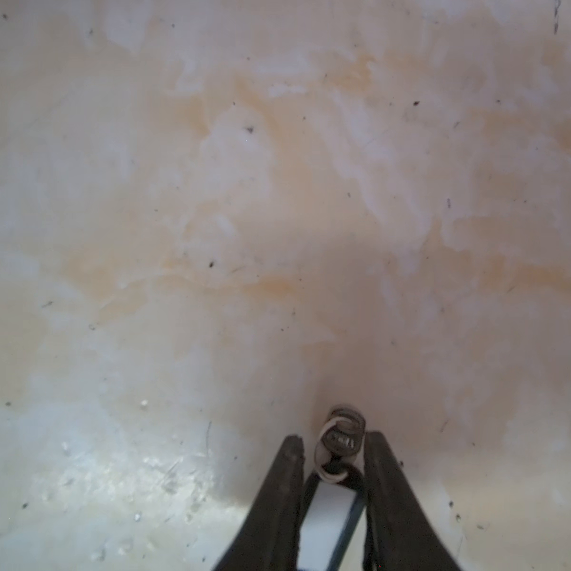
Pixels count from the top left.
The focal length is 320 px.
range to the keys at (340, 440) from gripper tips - 1.4 cm
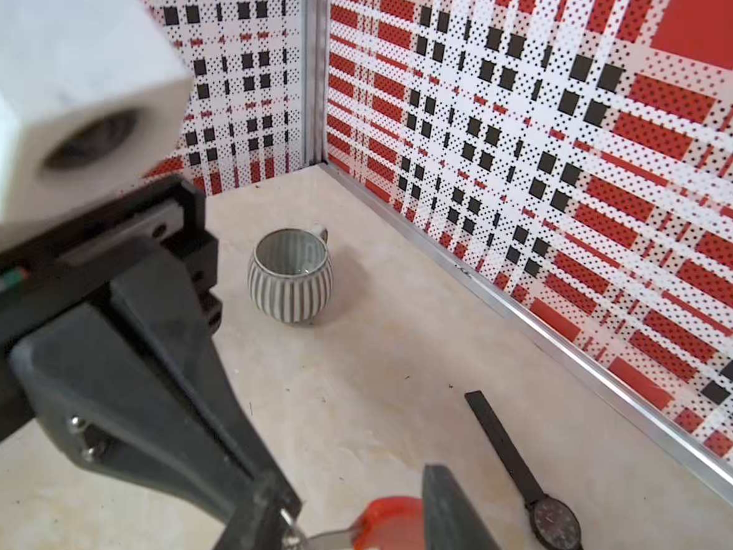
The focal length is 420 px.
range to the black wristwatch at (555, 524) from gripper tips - 35.2 cm
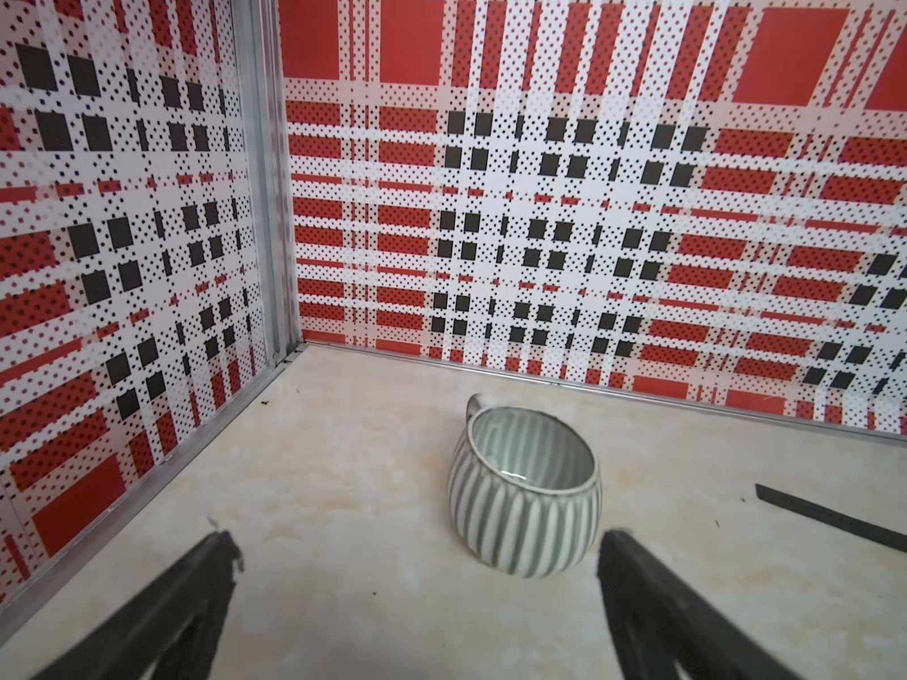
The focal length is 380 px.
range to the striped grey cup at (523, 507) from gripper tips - 14.8 cm
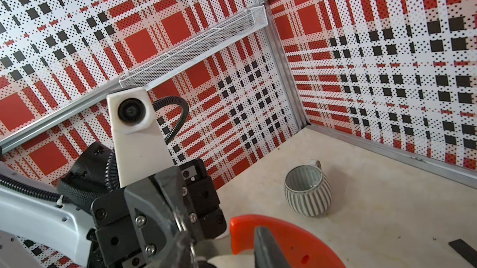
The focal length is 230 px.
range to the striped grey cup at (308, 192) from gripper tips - 43.4 cm
